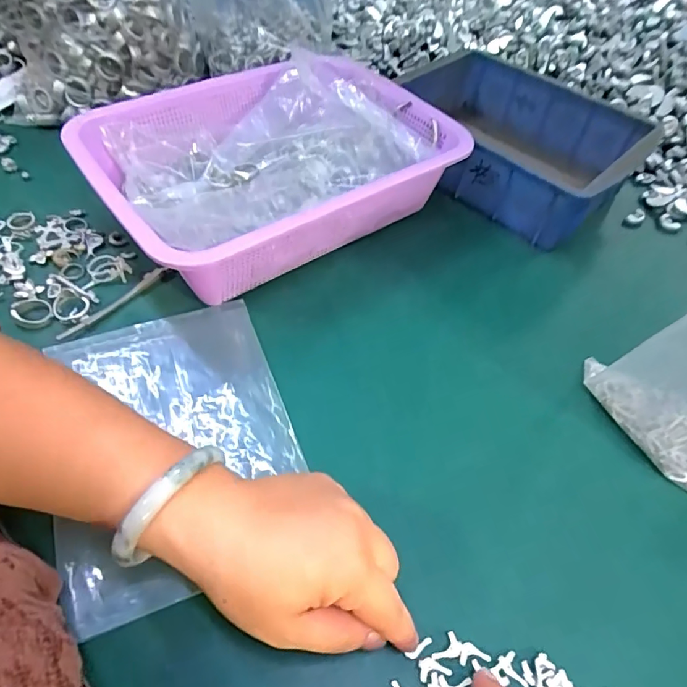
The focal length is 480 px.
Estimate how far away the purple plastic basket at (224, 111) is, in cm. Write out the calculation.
Edges: (130, 237), (424, 100)
Actual span ≈ 29.4 cm
Span in the image = √((424 − 130)² + (237 − 100)²) = 324 px
Depth = focal length × actual span ÷ span in the image = 480 × 29.4 ÷ 324 = 43.6 cm
